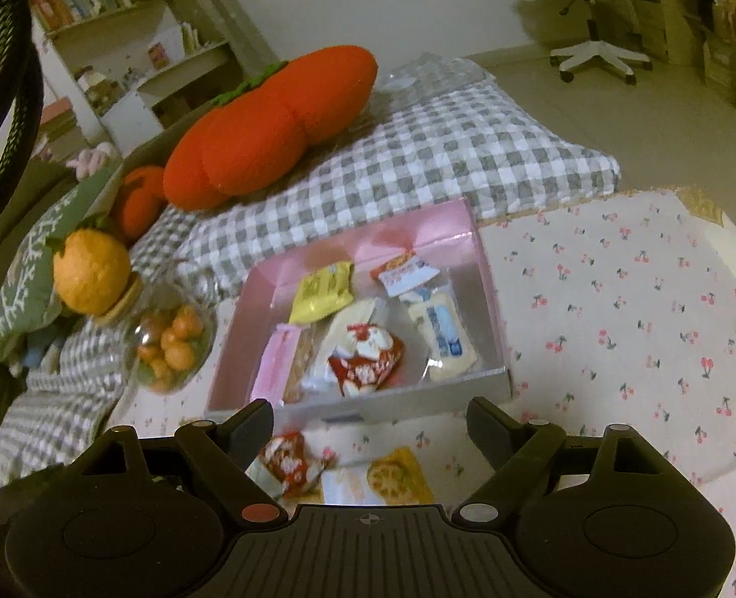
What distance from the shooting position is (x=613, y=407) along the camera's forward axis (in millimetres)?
207

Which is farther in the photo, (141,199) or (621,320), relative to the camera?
(141,199)

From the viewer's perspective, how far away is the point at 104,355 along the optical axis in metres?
0.439

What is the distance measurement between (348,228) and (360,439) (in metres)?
0.235

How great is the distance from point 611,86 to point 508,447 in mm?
1828

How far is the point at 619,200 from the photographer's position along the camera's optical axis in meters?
0.324

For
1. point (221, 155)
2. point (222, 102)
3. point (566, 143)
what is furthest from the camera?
point (222, 102)

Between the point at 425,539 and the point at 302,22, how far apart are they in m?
2.312

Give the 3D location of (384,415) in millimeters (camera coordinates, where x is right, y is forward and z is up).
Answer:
(12, 261, -84)

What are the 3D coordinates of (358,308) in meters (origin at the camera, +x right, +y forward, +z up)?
(-0.009, 0.339, -0.008)

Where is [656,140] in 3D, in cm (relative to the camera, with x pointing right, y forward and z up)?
(97.0, 88.9, 55.1)

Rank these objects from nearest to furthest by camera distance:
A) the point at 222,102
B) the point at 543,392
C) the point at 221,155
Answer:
the point at 543,392
the point at 221,155
the point at 222,102

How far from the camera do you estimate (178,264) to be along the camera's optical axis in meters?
0.476

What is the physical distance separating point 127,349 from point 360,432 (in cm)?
31.0

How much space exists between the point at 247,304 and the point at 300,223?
0.372 ft

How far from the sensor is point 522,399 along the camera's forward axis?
242mm

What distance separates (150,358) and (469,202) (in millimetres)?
403

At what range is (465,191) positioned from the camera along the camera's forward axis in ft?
1.230

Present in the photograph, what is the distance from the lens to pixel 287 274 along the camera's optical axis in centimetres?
43.1

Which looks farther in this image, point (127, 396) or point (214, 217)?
point (214, 217)

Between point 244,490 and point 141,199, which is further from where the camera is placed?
point 141,199

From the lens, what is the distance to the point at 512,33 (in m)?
1.578

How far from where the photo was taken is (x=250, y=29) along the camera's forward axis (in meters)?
1.618
